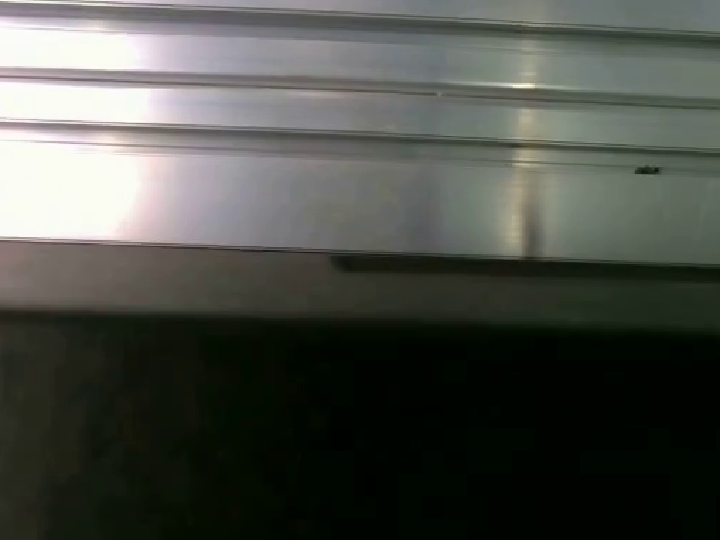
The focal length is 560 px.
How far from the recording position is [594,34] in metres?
0.196

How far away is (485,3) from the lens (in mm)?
192

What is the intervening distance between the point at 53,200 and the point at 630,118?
0.206 m

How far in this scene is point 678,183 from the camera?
8.08 inches

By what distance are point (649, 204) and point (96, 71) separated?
20.0 centimetres

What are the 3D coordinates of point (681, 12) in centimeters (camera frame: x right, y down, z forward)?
(11.1, -9.0, 19.7)

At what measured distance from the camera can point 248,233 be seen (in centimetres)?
19.8

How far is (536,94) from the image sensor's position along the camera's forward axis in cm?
19.8

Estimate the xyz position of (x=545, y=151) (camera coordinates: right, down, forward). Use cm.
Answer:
(6.5, -4.2, 20.1)

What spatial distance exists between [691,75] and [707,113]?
0.015 m

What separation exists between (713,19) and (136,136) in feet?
0.674

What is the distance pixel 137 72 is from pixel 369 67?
80 millimetres

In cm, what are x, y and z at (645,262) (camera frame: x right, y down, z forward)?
(10.2, -0.3, 20.6)

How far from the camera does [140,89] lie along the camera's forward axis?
0.189 metres

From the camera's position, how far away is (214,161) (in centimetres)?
19.3

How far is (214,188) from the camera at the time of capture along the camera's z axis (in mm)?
195

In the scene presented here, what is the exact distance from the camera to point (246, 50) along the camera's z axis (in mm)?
189

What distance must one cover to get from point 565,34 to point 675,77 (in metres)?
0.043
